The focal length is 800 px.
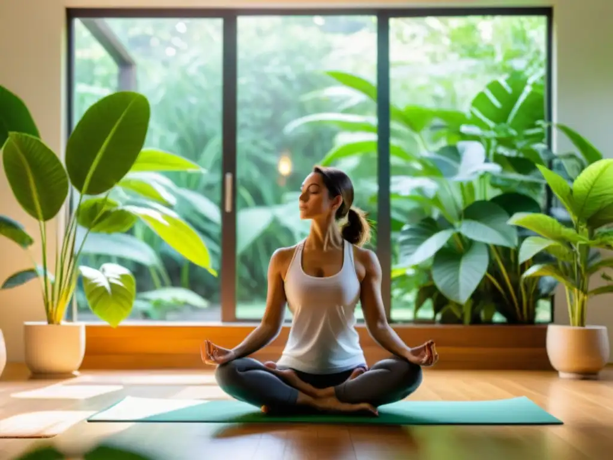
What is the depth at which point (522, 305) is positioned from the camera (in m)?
4.86

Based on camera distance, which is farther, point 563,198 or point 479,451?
point 563,198

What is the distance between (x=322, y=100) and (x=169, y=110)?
98cm

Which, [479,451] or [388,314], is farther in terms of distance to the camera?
[388,314]

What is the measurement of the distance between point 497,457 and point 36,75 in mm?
3833

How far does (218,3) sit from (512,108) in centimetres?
192

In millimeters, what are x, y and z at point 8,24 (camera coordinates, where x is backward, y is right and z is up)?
(-4906, -1828, 1259)

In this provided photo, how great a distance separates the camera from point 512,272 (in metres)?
4.82

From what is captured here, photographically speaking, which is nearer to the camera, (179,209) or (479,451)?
(479,451)

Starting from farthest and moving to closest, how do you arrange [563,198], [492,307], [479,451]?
1. [492,307]
2. [563,198]
3. [479,451]

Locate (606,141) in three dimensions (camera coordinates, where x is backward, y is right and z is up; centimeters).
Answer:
(-490, 184, 54)

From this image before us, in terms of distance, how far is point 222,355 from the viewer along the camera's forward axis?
2.72 meters

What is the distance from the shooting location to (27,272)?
4125 millimetres

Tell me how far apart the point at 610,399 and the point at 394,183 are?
2.06m

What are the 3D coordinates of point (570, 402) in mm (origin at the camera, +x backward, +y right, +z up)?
(-3311, 1092, -715)

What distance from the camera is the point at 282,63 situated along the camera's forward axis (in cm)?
511

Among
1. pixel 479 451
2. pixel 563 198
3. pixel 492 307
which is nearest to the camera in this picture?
pixel 479 451

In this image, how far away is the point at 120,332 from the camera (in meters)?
4.76

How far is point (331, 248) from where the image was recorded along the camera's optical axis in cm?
294

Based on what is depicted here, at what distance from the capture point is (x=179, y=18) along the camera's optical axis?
5074 mm

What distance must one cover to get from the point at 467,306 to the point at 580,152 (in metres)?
1.12

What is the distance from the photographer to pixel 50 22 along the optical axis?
4930mm

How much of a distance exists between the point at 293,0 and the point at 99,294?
7.06ft
